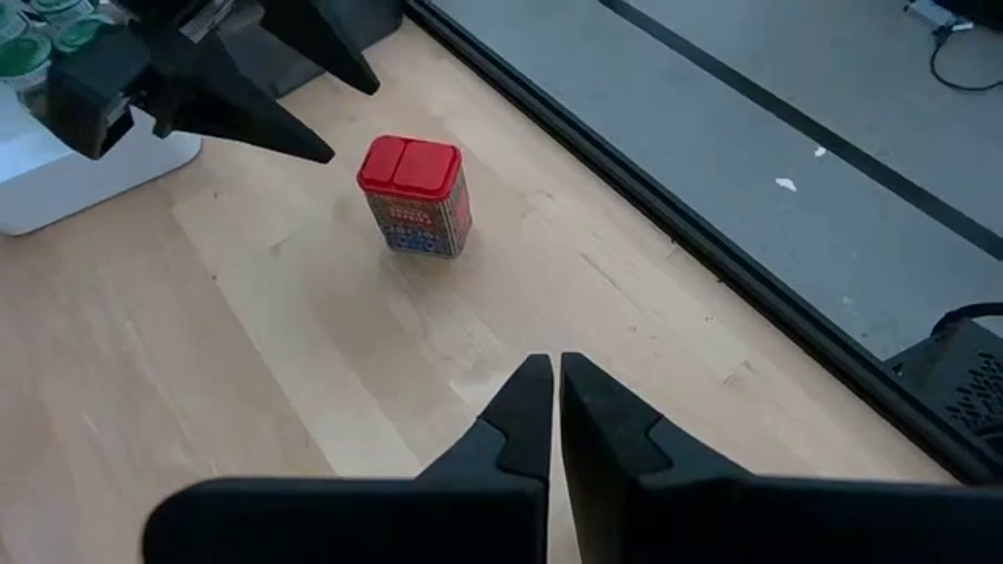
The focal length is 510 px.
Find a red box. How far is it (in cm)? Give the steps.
Position in the image: (414, 195)
Edge pixels: (360, 187), (467, 203)
Apparent size = √((467 - 360)² + (203 - 187)²) = 108 px
Real size ≈ 7.6 cm
Depth = focal length · real size / apparent size = 510 · 7.6 / 108 = 35.9 cm
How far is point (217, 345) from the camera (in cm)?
37.6
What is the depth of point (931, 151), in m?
1.47
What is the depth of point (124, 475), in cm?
33.6
